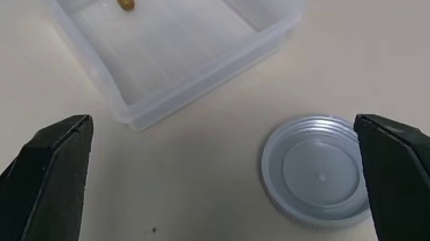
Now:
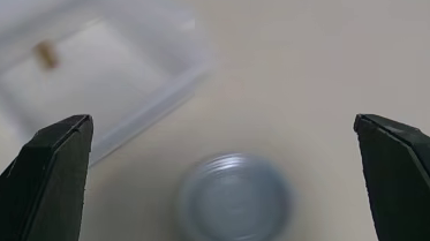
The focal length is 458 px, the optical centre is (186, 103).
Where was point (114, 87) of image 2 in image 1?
[196, 34]
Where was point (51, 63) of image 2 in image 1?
[130, 5]
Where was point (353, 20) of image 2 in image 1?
out of view
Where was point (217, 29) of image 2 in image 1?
out of view
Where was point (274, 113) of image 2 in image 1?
[369, 76]
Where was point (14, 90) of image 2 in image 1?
[92, 30]
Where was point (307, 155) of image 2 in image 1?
hidden
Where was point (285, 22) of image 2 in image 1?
out of view
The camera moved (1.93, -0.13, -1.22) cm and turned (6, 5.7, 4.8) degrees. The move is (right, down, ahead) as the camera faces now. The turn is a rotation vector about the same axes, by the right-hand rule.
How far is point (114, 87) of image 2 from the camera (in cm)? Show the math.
Match in image 1: (196, 34)
Lens distortion: small
Without the rotation = (196, 34) rotated by (-6, -5.7, -4.8) degrees = (147, 84)
Disparity in x = 147 − 114 = 33 px
Pixels from centre = 147 − 186 = -39 px
Depth = (focal length × move right − pixels from centre × move ahead) ÷ disparity = (458 × 1.93 − (-39) × (-1.22)) ÷ 33 = (883.94 − 47.58) ÷ 33 = 836.36 ÷ 33 = 25.3 cm
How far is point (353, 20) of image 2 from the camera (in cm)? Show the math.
Match in image 1: out of view, so can't triangulate
Depth by eye ≈ 28.7 cm
